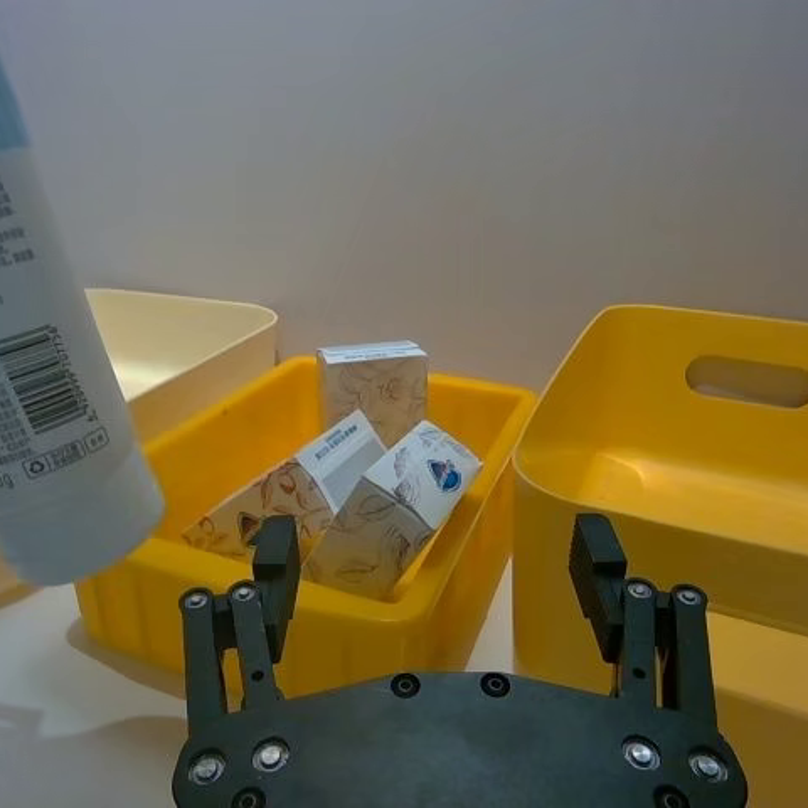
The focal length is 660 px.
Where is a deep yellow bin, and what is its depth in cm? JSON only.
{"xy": [754, 450], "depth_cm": 45.1}
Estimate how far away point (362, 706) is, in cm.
11.8
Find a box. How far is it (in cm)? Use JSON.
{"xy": [406, 495], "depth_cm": 24.7}
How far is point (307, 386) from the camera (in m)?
0.478
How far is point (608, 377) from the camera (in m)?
0.459
